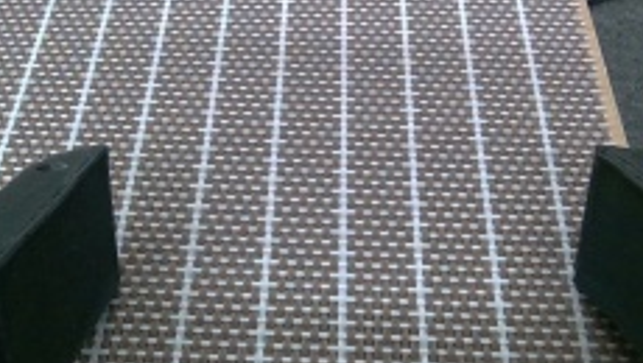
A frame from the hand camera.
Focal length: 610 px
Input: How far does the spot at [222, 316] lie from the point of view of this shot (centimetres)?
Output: 9.9
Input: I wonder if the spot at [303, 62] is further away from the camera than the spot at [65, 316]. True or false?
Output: true
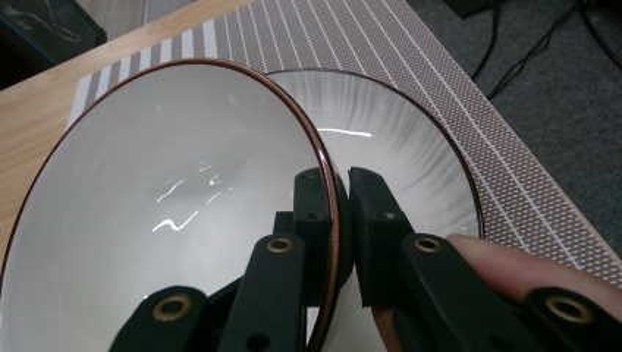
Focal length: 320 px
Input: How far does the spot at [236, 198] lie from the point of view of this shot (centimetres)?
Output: 17.5
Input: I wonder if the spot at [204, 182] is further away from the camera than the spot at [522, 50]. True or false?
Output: false
